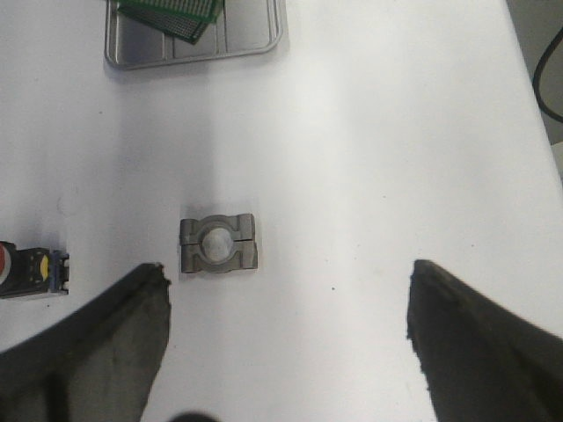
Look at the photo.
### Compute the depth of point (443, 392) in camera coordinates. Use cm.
Close to 9.1 centimeters.

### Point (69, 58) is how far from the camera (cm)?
Point (69, 58) sits about 36.8 centimeters away.

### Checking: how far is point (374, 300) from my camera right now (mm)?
290 millimeters.

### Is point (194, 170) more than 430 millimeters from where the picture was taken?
No

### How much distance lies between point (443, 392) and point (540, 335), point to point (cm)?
I'd say 2.6 centimeters.

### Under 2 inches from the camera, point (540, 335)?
No

